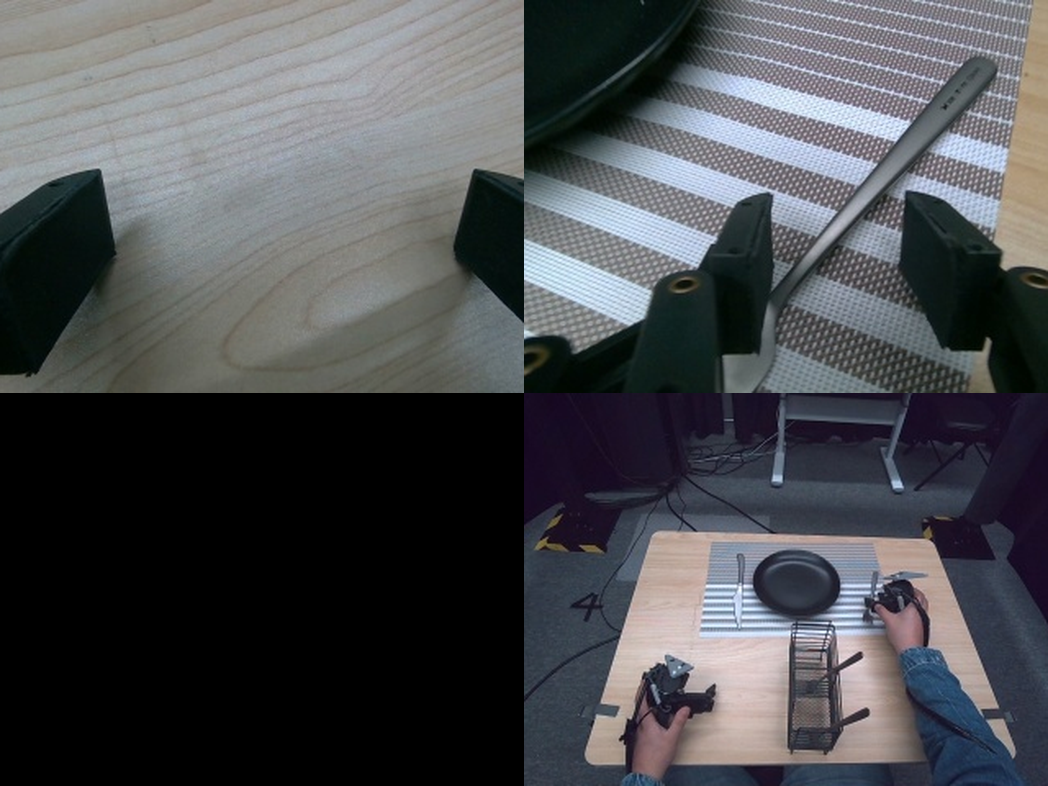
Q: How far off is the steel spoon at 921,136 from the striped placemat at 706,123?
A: I get 8.0 centimeters.
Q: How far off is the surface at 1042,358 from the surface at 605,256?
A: I get 11.7 centimeters.
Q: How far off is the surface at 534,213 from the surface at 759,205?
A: I get 8.9 centimeters.
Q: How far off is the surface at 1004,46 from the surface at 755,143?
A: I get 11.6 centimeters.
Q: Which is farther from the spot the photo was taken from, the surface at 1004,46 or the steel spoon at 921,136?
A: Looks like the surface at 1004,46.
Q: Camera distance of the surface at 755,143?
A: Close to 13.3 centimeters.
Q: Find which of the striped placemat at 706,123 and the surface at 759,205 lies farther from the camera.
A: I think the striped placemat at 706,123.
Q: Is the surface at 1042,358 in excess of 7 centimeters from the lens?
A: nope
